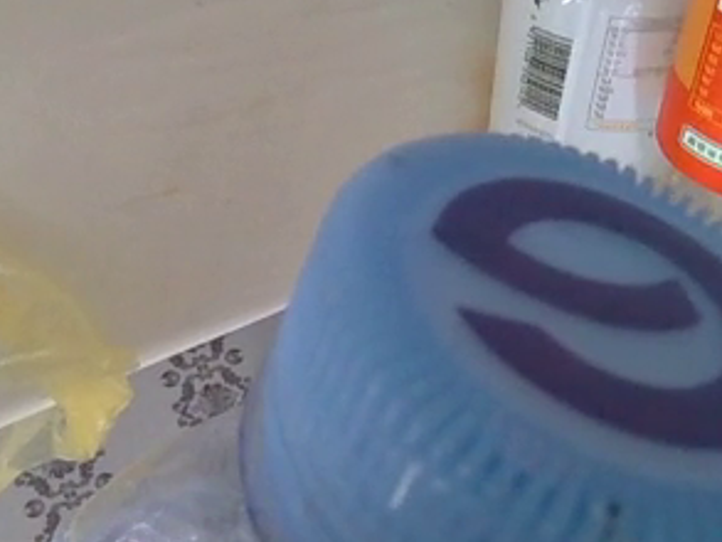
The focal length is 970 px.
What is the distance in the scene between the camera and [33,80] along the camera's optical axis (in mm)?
264

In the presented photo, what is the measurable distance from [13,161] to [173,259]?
0.06 m

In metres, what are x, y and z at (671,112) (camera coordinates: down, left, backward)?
(-0.043, -0.084, -0.272)

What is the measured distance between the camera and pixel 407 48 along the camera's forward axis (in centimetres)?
33.0

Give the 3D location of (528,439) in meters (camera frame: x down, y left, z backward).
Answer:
(0.010, -0.010, -0.059)

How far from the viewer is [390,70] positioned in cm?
32.9

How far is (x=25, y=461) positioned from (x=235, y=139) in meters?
0.15

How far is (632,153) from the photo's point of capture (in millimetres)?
305

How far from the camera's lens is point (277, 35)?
30.2cm

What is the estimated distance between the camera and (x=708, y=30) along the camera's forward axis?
247mm

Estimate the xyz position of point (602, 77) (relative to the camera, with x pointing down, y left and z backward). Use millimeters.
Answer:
(-57, -71, -292)

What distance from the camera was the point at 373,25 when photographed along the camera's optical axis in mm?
320

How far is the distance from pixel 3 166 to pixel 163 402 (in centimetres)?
53.0

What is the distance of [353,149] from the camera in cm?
33.2

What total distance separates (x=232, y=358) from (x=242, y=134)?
516 mm

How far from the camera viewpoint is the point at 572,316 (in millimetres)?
67

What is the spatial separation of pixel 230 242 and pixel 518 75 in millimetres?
106
